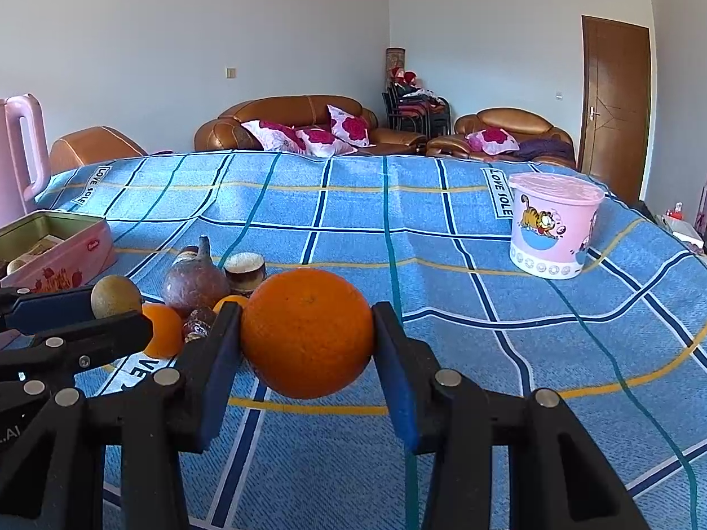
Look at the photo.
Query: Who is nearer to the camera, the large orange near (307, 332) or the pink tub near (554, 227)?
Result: the large orange
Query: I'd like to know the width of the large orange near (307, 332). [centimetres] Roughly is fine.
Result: 4 cm
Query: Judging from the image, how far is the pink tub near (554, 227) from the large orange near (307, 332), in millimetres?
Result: 266 mm
